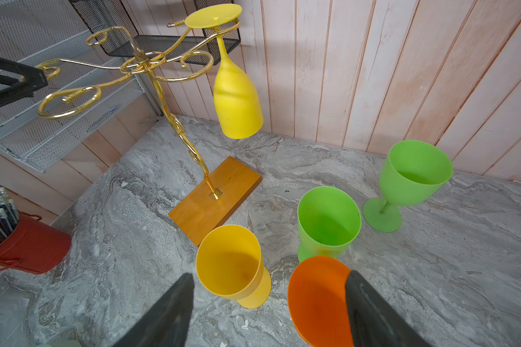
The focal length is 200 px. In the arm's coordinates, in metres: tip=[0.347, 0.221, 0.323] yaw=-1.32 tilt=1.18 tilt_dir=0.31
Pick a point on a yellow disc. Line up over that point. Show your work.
Yellow disc: pixel (216, 15)
Spot straight below the gripper: (294, 332)
Offset right in the image ≈ -0.065 m
Offset up in the image ≈ 0.287 m
Image right, in the arm's axes = (cos(yaw), sin(yaw)) = (cos(-1.32), sin(-1.32)) = (0.248, -0.969)
Image up, in the arm's axes = (-sin(yaw), cos(yaw)) = (0.969, 0.248)
Move = offset right × image right + offset up × image up = -0.065 × (0.248, -0.969) + 0.287 × (0.969, 0.248) = (0.262, 0.134) m
New position = tip + move = (0.347, 0.221) + (0.262, 0.134) = (0.609, 0.355) m
Distance to move = √(0.262² + 0.134²) = 0.294 m
Already lined up (within 0.02 m)? 0.294 ≥ 0.02, so no
